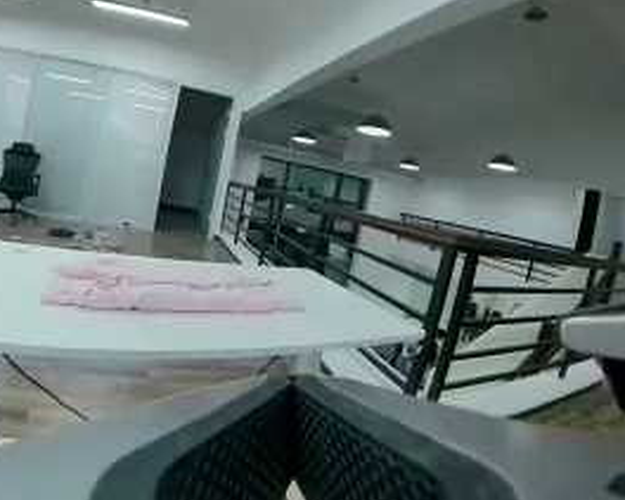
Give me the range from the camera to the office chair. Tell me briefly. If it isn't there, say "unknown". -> From the lens, the office chair is about 3.86 m away.
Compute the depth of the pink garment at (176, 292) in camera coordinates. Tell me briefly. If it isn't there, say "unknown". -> The depth of the pink garment at (176, 292) is 0.75 m.
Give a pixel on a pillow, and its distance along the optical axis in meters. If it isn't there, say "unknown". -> unknown
